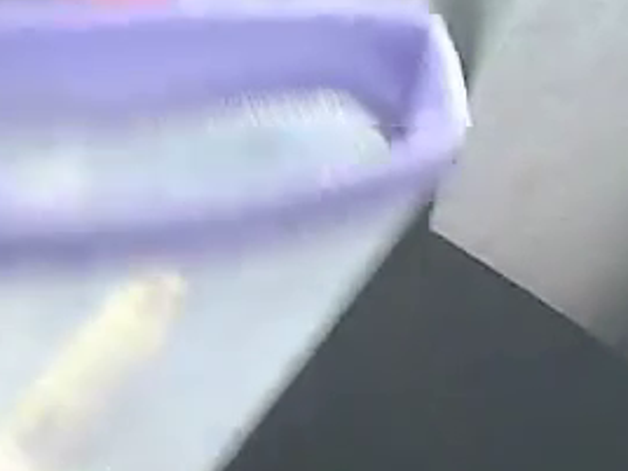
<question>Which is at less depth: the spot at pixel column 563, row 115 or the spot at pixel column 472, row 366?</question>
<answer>The spot at pixel column 472, row 366</answer>
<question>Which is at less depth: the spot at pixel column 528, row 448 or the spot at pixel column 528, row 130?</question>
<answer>The spot at pixel column 528, row 448</answer>
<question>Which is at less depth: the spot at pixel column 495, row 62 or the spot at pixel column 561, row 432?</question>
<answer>The spot at pixel column 561, row 432</answer>
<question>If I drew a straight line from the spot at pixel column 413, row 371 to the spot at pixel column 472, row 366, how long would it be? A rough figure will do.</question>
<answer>3 centimeters</answer>
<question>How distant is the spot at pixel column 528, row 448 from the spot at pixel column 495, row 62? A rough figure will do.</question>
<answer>31 centimeters</answer>
